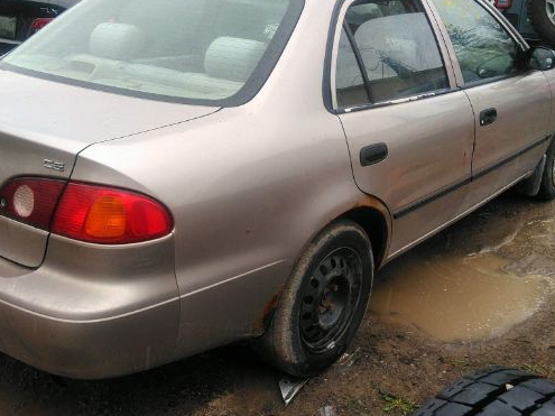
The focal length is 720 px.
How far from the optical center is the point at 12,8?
5.43m

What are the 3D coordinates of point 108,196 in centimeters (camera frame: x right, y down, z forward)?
(-50, -3, 211)

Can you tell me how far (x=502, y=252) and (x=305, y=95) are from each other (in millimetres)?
2301

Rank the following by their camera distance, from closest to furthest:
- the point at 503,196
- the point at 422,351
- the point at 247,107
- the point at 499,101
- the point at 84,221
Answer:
the point at 84,221
the point at 247,107
the point at 422,351
the point at 499,101
the point at 503,196

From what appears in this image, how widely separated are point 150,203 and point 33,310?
1.61ft

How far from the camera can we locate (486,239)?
15.3 feet

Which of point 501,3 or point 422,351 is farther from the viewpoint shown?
point 501,3

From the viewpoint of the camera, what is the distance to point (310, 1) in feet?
9.67

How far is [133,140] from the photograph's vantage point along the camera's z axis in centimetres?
222

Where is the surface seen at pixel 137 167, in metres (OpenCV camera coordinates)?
(-0.42, -0.12, 2.14)

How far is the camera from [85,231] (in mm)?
2134

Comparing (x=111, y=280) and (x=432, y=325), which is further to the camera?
(x=432, y=325)

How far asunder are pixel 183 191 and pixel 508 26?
2887 mm

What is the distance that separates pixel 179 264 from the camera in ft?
7.40

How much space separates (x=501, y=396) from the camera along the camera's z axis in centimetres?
173

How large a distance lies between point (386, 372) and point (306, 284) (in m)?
0.66

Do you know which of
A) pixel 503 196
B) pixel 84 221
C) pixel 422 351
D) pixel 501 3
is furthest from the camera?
pixel 501 3

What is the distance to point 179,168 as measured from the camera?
2.23m

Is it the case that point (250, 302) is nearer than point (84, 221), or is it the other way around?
point (84, 221)

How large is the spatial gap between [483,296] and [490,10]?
1.67m

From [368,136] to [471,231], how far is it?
211 centimetres

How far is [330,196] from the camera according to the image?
2.73 meters

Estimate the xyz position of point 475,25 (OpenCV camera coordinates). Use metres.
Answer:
(1.10, -1.01, 4.03)
